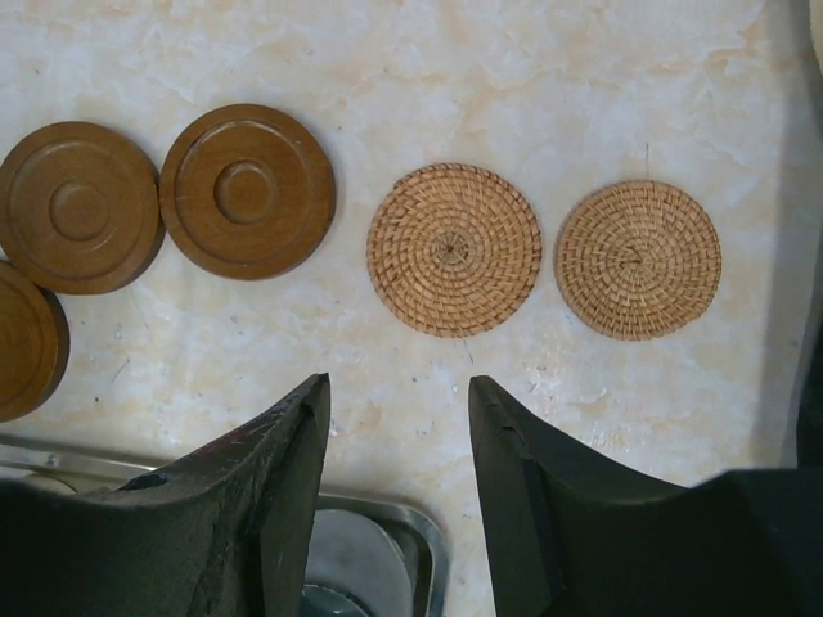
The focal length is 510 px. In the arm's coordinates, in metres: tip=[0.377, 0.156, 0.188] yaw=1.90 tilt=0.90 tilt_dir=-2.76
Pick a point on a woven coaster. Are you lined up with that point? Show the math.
Woven coaster: at (453, 251)
Going straight down, the gripper lands at: (417, 350)
Offset right in the image ~ 0.021 m
Offset up in the image ~ 0.062 m
Image right, in the arm's axes = (cos(yaw), sin(yaw)) = (cos(1.90), sin(1.90)) = (-0.323, 0.946)
Image up, in the arm's axes = (-sin(yaw), cos(yaw)) = (-0.946, -0.323)
Move = offset right * image right + offset up * image up = 0.021 * (-0.323, 0.946) + 0.062 * (-0.946, -0.323) = (-0.065, 0.000) m
New position = tip + move = (0.377, 0.156) + (-0.065, 0.000) = (0.312, 0.156) m
Length of the move = sqrt((-0.065)**2 + 0.000**2) = 0.065 m
Lined up (within 0.02 m)? 0.065 >= 0.02, so no
